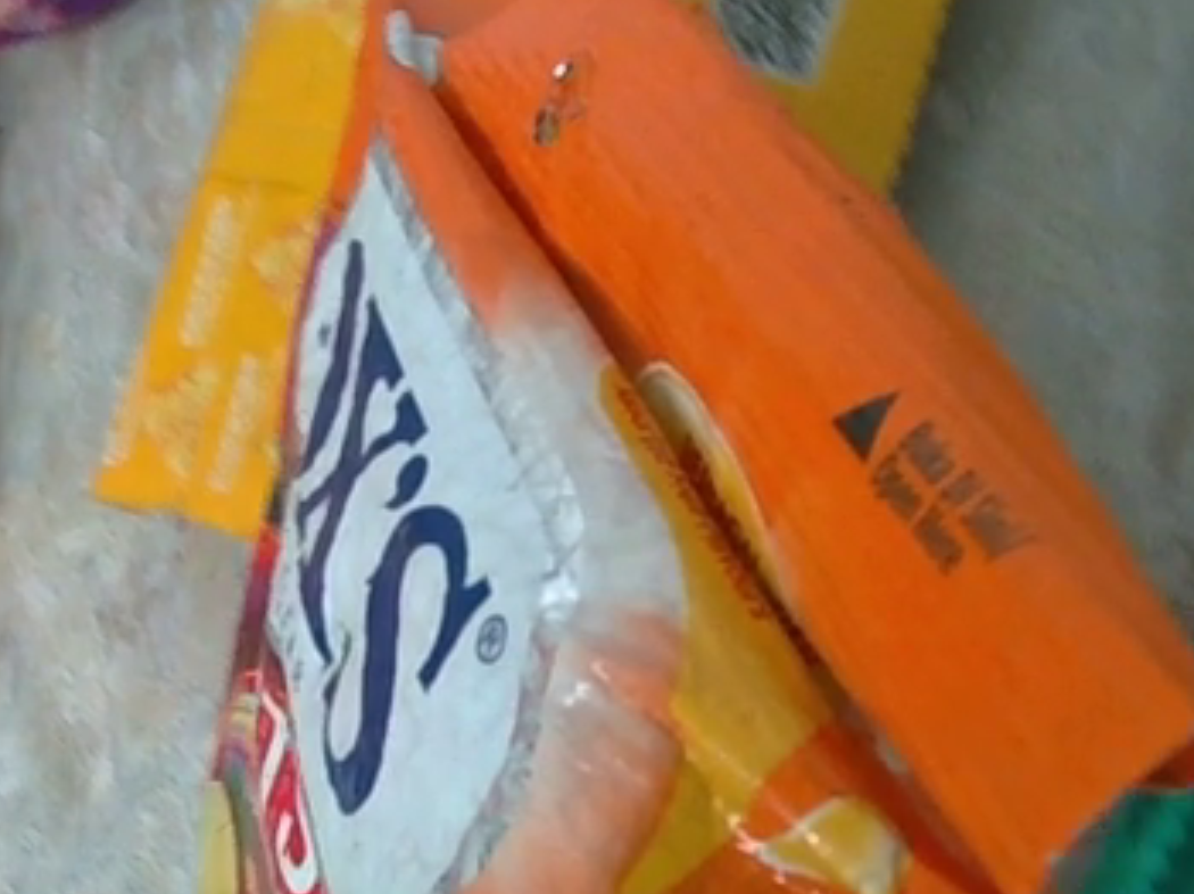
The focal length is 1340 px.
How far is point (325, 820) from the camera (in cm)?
9.9
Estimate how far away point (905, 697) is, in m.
0.067
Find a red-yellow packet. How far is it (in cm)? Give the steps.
Location: (898, 489)
Opposite edges: (683, 439), (933, 267)
Span in pixels = √((933 - 683)² + (439 - 267)²) = 303 px
Physical span ≈ 1.7 cm
Distance = focal length × physical span / span in pixels = 1340 × 1.7 / 303 = 7.5 cm
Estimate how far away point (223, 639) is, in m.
0.247
